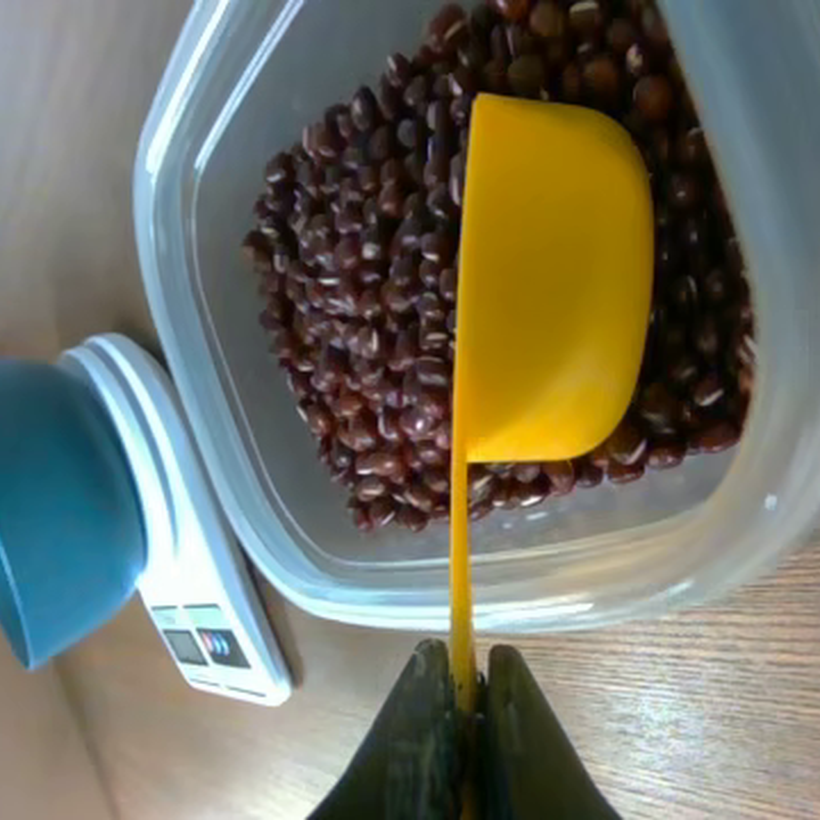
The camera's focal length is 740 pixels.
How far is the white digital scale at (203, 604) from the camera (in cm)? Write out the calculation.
Physical span ≈ 21.4 cm
Opposite edges: (93, 337), (242, 697)
Span in the image = √((242 − 93)² + (697 − 337)²) = 390 px
Depth = focal length × physical span ÷ span in the image = 740 × 21.4 ÷ 390 = 40.6 cm
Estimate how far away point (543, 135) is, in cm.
11.1
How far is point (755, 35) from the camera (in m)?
0.07
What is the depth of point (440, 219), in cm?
14.3
